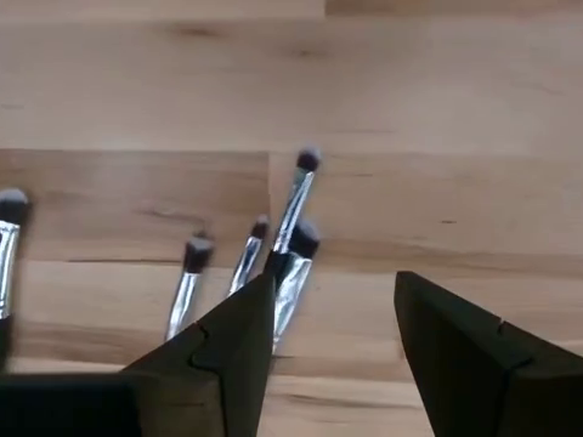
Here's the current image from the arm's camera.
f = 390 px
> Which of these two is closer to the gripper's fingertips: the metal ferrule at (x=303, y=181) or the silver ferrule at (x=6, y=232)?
metal ferrule
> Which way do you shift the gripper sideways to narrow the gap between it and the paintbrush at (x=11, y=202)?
left
